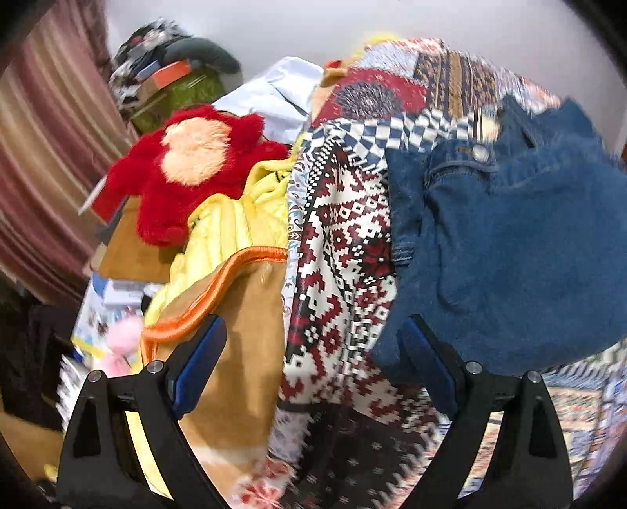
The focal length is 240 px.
What is the distance between the camera and the bedspread @ 337,243? Answer in a sentence.
The depth is 19.2 cm.
How far into the scene is the red plush toy @ 192,168, counting from the camera? Tell me briefly.
Somewhere near 29.5 cm.
How much distance separates the camera from point 455,426? Answer in a sentence.
It's roughly 4.4 cm from the lens.
camera to point 188,137 distance pls
Tell me briefly.
Around 30.9 cm.
